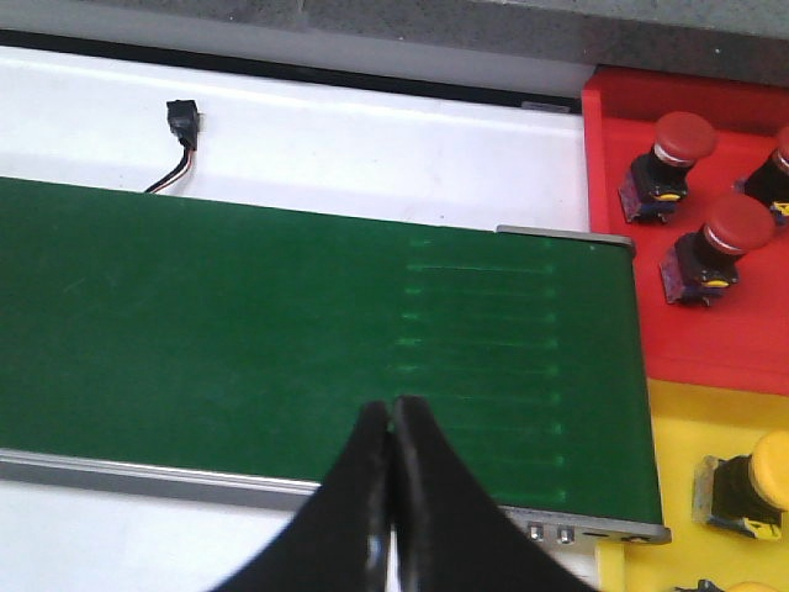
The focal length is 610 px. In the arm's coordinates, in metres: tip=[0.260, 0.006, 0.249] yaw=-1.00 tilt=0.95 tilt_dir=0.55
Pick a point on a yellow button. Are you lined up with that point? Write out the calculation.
Yellow button: pixel (771, 453)
Going straight down, the gripper lands at: (397, 579)
Error right in the image ≈ 0.171 m
Error up in the image ≈ 0.050 m
Image right, in the arm's axes = (cos(yaw), sin(yaw)) = (cos(-1.00), sin(-1.00)) = (0.540, -0.841)
Image up, in the arm's axes = (-sin(yaw), cos(yaw)) = (0.841, 0.540)
Move = error right × image right + error up × image up = 0.171 × (0.540, -0.841) + 0.050 × (0.841, 0.540) = (0.134, -0.117) m
Goal = tip + move = (0.260, 0.006) + (0.134, -0.117) = (0.394, -0.111) m
Length of the move = √(0.134² + (-0.117)²) = 0.178 m
Lined up (within 0.02 m)? 0.178 ≥ 0.02, so no
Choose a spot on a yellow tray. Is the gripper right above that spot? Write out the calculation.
Yellow tray: pixel (697, 419)
Going straight down, the gripper lands at: (397, 579)
Error right in the image ≈ 0.177 m
Error up in the image ≈ 0.093 m
Image right, in the arm's axes = (cos(yaw), sin(yaw)) = (cos(-1.00), sin(-1.00)) = (0.540, -0.841)
Image up, in the arm's axes = (-sin(yaw), cos(yaw)) = (0.841, 0.540)
Move = error right × image right + error up × image up = 0.177 × (0.540, -0.841) + 0.093 × (0.841, 0.540) = (0.174, -0.099) m
Goal = tip + move = (0.260, 0.006) + (0.174, -0.099) = (0.434, -0.093) m
Length of the move = √(0.174² + (-0.099)²) = 0.200 m
Lined up (within 0.02 m)? 0.200 ≥ 0.02, so no
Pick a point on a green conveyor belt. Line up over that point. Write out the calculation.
Green conveyor belt: pixel (179, 332)
Going straight down, the gripper lands at: (397, 579)
Error right in the image ≈ -0.107 m
Error up in the image ≈ 0.111 m
Image right, in the arm's axes = (cos(yaw), sin(yaw)) = (cos(-1.00), sin(-1.00)) = (0.540, -0.841)
Image up, in the arm's axes = (-sin(yaw), cos(yaw)) = (0.841, 0.540)
Move = error right × image right + error up × image up = -0.107 × (0.540, -0.841) + 0.111 × (0.841, 0.540) = (0.036, 0.150) m
Goal = tip + move = (0.260, 0.006) + (0.036, 0.150) = (0.296, 0.156) m
Length of the move = √(0.036² + 0.150²) = 0.154 m
Lined up before the move (within 0.02 m)? 0.154 ≥ 0.02, so no
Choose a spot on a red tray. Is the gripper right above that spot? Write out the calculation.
Red tray: pixel (730, 344)
Going straight down, the gripper lands at: (397, 579)
Error right in the image ≈ 0.212 m
Error up in the image ≈ 0.142 m
Image right, in the arm's axes = (cos(yaw), sin(yaw)) = (cos(-1.00), sin(-1.00)) = (0.540, -0.841)
Image up, in the arm's axes = (-sin(yaw), cos(yaw)) = (0.841, 0.540)
Move = error right × image right + error up × image up = 0.212 × (0.540, -0.841) + 0.142 × (0.841, 0.540) = (0.234, -0.102) m
Goal = tip + move = (0.260, 0.006) + (0.234, -0.102) = (0.494, -0.096) m
Length of the move = √(0.234² + (-0.102)²) = 0.255 m
Lined up (within 0.02 m)? 0.255 ≥ 0.02, so no
